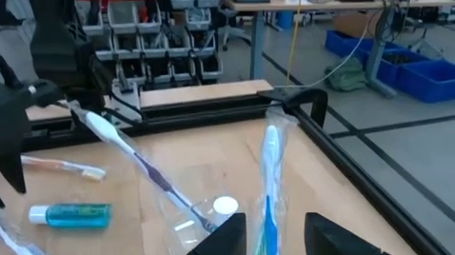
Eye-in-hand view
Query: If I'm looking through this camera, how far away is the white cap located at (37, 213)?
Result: 364 millimetres
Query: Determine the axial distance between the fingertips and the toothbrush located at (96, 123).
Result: 189 millimetres
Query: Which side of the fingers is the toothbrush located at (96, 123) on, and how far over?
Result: left 150 millimetres
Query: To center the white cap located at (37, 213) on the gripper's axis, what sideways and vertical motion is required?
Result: left 259 millimetres, then down 119 millimetres
